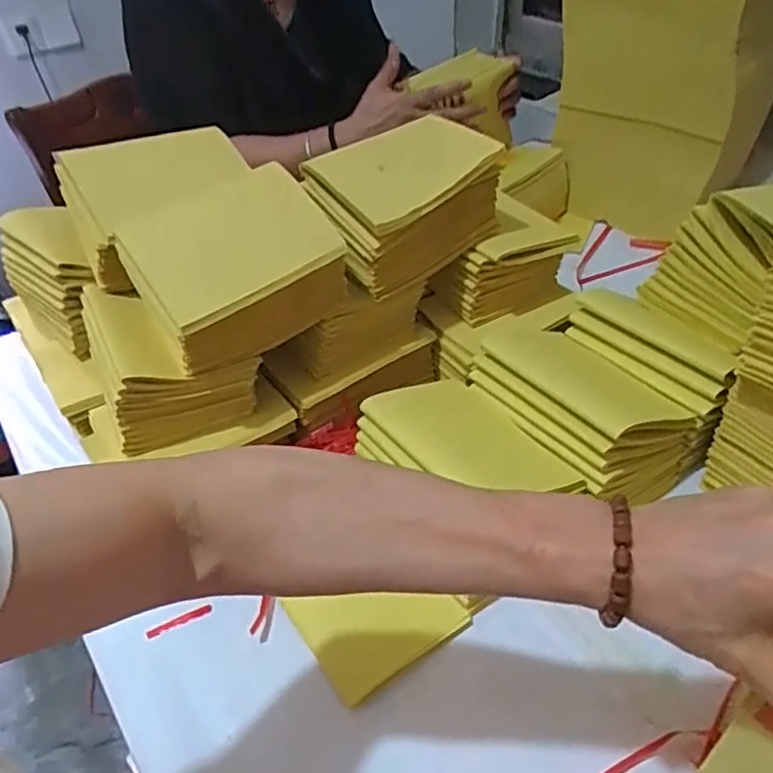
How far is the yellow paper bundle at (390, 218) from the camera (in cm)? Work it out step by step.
Endpoints: (331, 222), (505, 149)
Real span: about 18.2 cm
Span in the image = sqrt((505 - 331)^2 + (222 - 149)^2) = 189 px
Focal length: about 660 px
Distance from the camera = focal length * real span / span in the image = 660 * 18.2 / 189 = 63.6 cm
